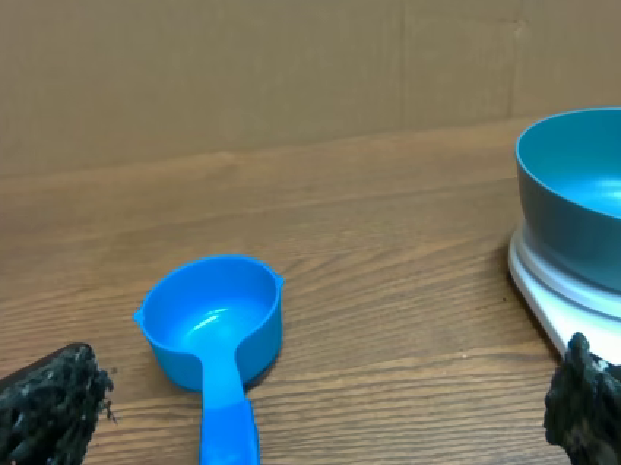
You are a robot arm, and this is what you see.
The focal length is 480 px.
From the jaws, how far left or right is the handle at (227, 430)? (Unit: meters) left: 0.048 meters
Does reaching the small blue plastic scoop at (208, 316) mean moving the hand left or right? left
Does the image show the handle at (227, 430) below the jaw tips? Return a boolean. true
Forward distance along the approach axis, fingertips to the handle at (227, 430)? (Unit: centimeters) 7.6 centimeters
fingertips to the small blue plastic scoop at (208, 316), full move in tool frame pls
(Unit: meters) left: 0.088 meters; down: 0.144 meters; forward: 0.191 meters
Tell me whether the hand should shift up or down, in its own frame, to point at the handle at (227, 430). down
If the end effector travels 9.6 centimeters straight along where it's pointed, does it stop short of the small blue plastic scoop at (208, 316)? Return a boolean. true
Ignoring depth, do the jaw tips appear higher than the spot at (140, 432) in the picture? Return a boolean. true
